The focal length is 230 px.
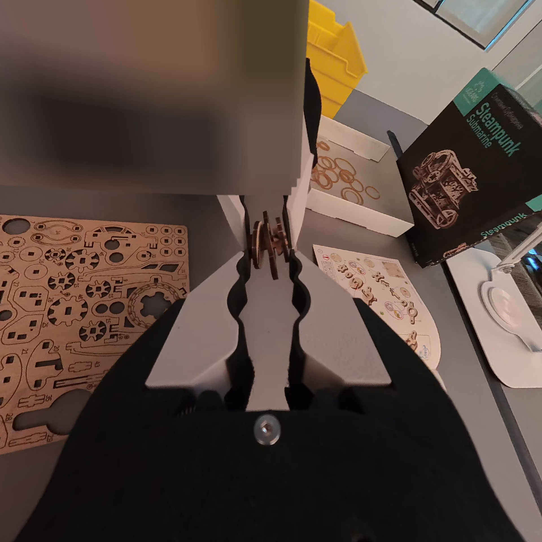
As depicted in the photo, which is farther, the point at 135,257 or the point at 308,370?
the point at 135,257

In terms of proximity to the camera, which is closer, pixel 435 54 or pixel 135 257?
pixel 135 257

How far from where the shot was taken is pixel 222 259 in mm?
234

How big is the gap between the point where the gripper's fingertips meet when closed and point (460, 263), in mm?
387

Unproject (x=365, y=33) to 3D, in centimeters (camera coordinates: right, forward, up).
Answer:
(85.9, 206.2, 215.2)

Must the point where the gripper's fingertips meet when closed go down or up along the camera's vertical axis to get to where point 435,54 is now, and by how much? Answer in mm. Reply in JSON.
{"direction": "up", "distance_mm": 2098}

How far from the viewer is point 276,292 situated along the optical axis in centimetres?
23.9

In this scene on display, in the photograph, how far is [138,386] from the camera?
0.205 feet

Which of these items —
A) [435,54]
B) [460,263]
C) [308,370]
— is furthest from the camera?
[435,54]

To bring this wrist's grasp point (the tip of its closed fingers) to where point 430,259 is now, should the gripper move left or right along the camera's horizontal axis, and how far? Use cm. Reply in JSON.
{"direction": "right", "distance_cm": 22.9}

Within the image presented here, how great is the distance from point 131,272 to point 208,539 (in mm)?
198

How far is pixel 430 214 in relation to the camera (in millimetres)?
327

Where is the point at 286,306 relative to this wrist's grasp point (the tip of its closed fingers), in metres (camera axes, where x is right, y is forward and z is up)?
(0.018, 0.083, -0.050)

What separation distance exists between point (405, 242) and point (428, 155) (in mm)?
132

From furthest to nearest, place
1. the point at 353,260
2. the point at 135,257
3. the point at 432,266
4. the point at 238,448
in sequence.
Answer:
the point at 432,266 → the point at 353,260 → the point at 135,257 → the point at 238,448

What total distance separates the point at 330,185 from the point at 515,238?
3.066 metres

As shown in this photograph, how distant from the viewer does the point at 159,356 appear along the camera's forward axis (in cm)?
7.1

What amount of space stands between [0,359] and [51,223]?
10.7 centimetres

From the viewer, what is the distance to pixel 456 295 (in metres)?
0.344

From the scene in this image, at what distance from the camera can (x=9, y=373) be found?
0.144 m

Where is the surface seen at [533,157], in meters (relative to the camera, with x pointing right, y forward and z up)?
(0.264, 0.229, 0.115)

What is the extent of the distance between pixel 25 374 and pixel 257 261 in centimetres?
16.6

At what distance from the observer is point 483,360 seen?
0.302m

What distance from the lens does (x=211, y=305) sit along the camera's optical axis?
0.297ft

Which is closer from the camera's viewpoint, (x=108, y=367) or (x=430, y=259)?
(x=108, y=367)

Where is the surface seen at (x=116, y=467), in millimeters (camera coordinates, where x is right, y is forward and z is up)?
(-30, 45, -39)

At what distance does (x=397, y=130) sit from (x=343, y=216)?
15.56 inches
